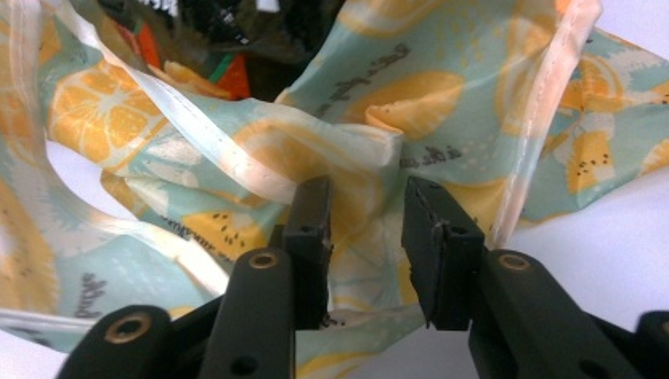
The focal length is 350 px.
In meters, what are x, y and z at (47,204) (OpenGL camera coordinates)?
(-0.112, -0.006, -0.135)

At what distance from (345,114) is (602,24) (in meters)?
0.191

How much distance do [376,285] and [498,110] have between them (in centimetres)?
7.3

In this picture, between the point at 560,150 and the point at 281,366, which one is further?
the point at 560,150

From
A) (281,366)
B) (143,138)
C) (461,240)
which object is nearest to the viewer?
(281,366)

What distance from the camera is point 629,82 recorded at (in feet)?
0.483

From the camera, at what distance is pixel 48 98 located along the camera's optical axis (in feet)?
0.445

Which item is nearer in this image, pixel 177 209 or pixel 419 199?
pixel 419 199

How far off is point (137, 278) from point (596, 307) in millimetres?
167

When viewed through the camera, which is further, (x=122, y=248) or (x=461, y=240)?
(x=122, y=248)

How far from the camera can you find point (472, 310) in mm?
74

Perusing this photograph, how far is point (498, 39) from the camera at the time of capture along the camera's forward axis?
0.115 meters

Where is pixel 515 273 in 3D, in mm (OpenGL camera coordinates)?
(34, -16, -65)

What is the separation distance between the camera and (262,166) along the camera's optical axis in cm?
9.4

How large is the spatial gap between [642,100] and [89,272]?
0.733ft

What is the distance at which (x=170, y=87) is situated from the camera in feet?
0.308

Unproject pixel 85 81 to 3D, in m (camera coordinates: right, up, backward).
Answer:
(-0.100, 0.043, -0.138)

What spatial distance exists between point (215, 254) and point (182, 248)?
0.058 ft

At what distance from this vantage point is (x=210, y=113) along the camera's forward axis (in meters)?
0.093

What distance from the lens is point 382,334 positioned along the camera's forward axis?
3.92 inches

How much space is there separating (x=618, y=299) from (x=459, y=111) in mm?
94

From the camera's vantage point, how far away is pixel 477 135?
0.401 ft

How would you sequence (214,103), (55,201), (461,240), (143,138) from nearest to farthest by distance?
(461,240), (214,103), (143,138), (55,201)
